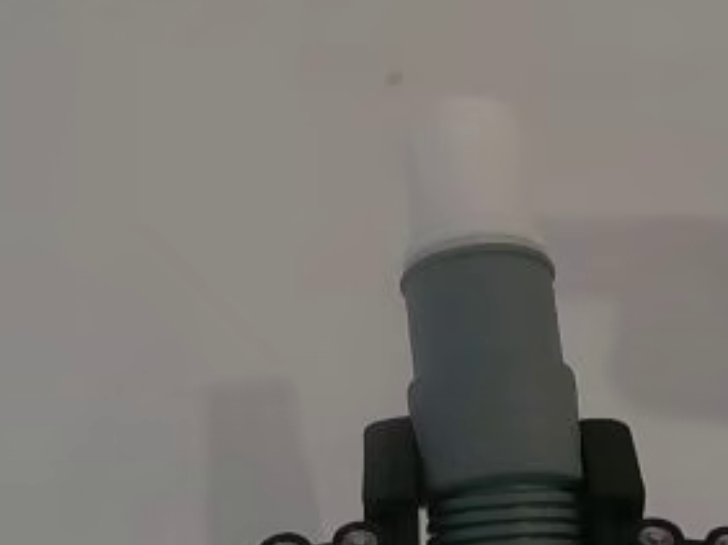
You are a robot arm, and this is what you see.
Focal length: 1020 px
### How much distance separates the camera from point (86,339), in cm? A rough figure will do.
30 cm

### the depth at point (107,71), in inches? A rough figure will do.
14 in

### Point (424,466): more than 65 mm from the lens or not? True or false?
true

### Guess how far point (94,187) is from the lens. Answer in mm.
337 mm

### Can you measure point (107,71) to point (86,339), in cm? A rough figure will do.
11 cm

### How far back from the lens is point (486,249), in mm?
168 mm

